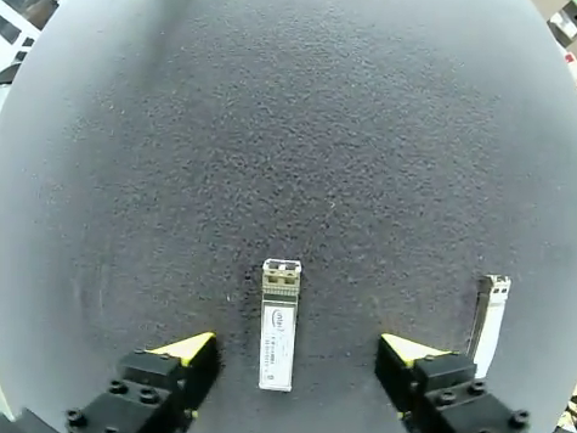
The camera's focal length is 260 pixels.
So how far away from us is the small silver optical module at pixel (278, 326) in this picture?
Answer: about 0.091 metres
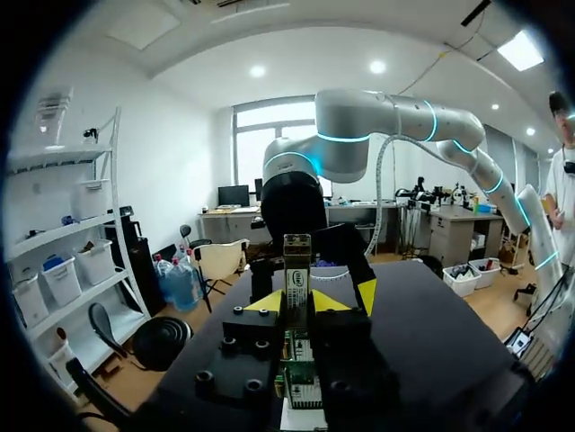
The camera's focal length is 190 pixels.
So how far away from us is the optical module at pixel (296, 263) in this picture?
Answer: about 0.103 metres
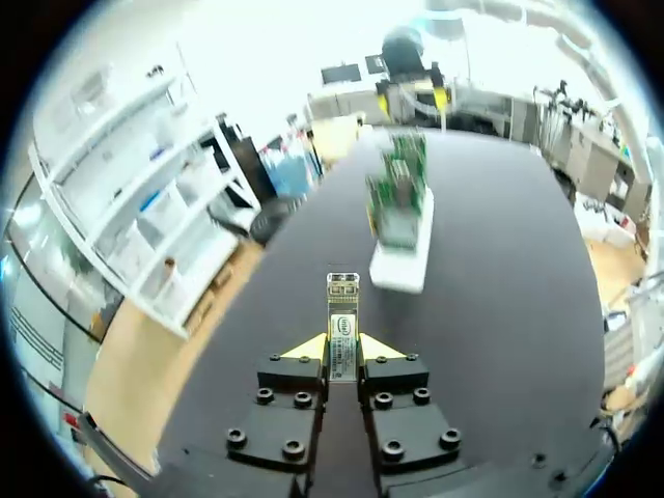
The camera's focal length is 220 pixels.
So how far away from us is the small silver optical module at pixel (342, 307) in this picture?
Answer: about 0.107 metres
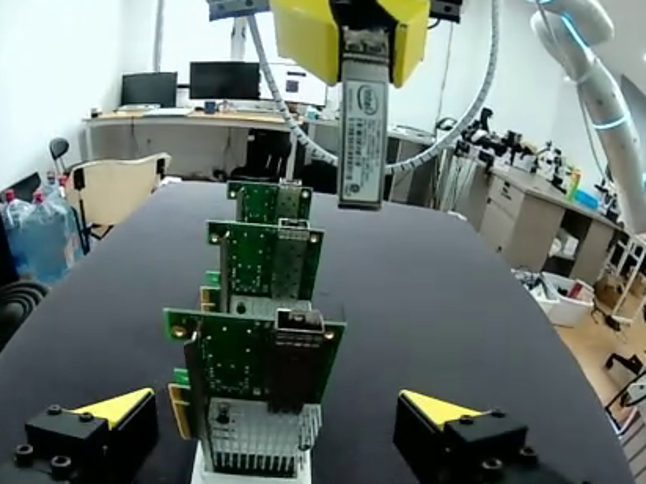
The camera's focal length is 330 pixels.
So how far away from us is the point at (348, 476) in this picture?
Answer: about 0.190 metres
